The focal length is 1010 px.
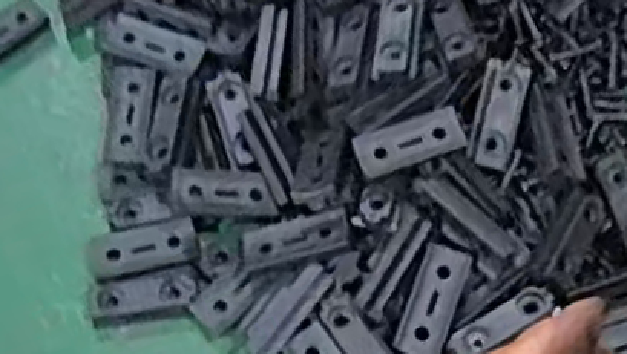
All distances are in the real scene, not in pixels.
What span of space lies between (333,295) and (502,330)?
0.173 feet

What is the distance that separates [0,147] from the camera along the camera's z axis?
1.175 ft

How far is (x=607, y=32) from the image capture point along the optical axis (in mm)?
349

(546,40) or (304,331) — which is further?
(546,40)

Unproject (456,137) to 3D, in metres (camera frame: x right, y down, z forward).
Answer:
(0.045, -0.013, 0.321)

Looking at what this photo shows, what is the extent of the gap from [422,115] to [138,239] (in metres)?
0.102

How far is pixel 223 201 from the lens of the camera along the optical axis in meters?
0.326

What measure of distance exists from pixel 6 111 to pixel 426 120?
151 mm

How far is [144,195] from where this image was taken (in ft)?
1.116

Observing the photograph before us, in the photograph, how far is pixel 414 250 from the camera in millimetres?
315

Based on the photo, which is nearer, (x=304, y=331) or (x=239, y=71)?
(x=304, y=331)

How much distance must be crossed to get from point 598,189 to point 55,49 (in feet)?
0.650

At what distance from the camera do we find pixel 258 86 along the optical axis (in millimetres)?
340

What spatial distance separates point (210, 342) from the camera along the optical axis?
329mm

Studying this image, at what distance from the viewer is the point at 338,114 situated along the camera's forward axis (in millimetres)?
337

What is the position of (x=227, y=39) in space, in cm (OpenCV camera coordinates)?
(-3.0, -4.8, 35.1)

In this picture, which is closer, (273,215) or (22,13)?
(273,215)

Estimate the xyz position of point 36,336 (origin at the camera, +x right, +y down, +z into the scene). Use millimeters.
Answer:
(-89, 51, 332)

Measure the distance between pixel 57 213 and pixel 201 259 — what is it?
54 millimetres

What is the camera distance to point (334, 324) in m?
0.313

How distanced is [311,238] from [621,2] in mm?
137
